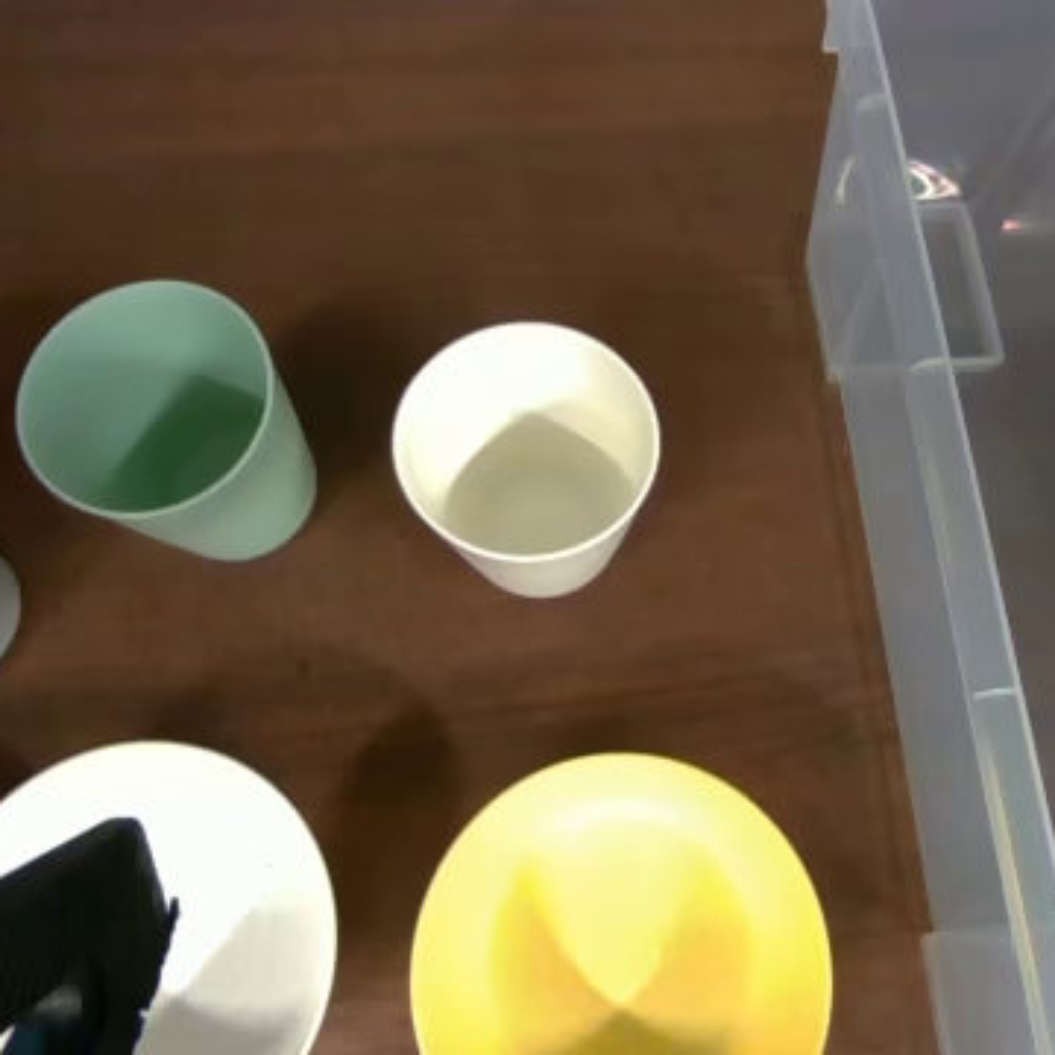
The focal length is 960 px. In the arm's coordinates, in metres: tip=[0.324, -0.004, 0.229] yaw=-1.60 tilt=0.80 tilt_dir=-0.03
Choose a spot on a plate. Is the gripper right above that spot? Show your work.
Plate: at (619, 927)
Going straight down, the gripper lands at: (619, 869)
Offset right in the image ≈ 0.000 m
Offset up in the image ≈ -0.018 m
Image right, in the arm's axes = (cos(yaw), sin(yaw)) = (cos(-1.60), sin(-1.60)) = (-0.029, -1.000)
Image up, in the arm's axes = (-sin(yaw), cos(yaw)) = (1.000, -0.029)
Move = offset right × image right + offset up × image up = 0.000 × (-0.029, -1.000) + (-0.018) × (1.000, -0.029) = (-0.018, 0.001) m
Goal = tip + move = (0.324, -0.004) + (-0.018, 0.001) = (0.306, -0.003) m
Distance to move = √((-0.018)² + 0.001²) = 0.018 m
Lined up (within 0.02 m)? 0.018 < 0.02, so yes
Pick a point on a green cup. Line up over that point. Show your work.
Green cup: at (159, 423)
Going straight down, the gripper lands at: (619, 869)
Offset right in the image ≈ -0.167 m
Offset up in the image ≈ 0.147 m
Image right, in the arm's axes = (cos(yaw), sin(yaw)) = (cos(-1.60), sin(-1.60)) = (-0.029, -1.000)
Image up, in the arm's axes = (-sin(yaw), cos(yaw)) = (1.000, -0.029)
Move = offset right × image right + offset up × image up = -0.167 × (-0.029, -1.000) + 0.147 × (1.000, -0.029) = (0.152, 0.163) m
Goal = tip + move = (0.324, -0.004) + (0.152, 0.163) = (0.476, 0.159) m
Distance to move = √(0.152² + 0.163²) = 0.223 m
Lined up to begin with (within 0.02 m)? 0.223 ≥ 0.02, so no
